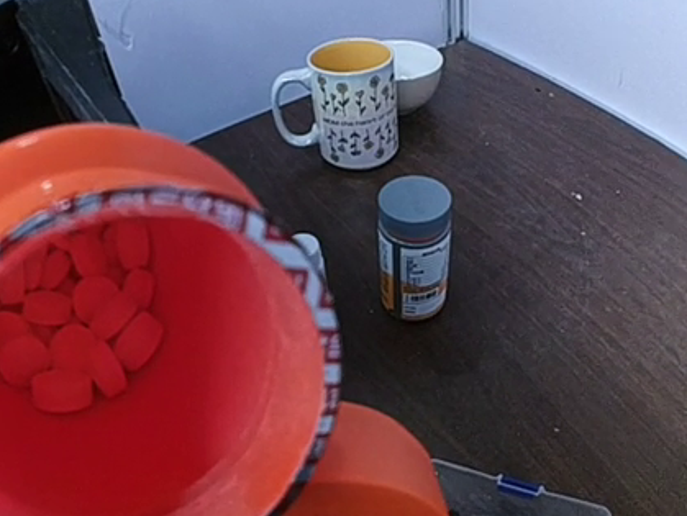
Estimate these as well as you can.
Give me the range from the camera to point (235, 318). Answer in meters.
0.066
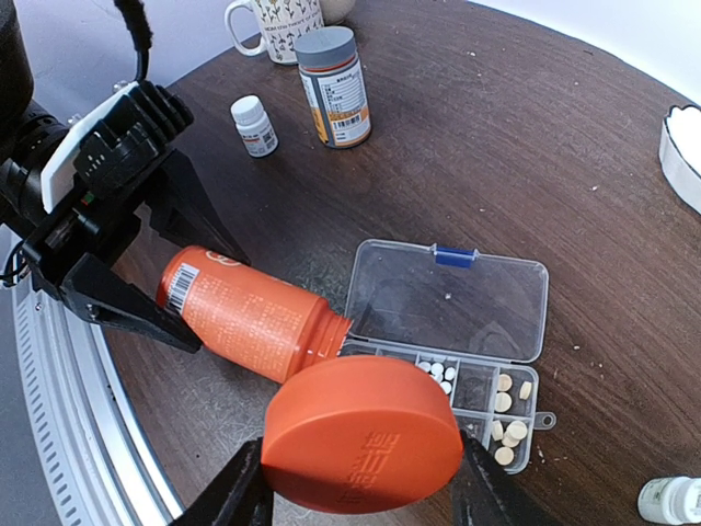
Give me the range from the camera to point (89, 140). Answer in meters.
0.100
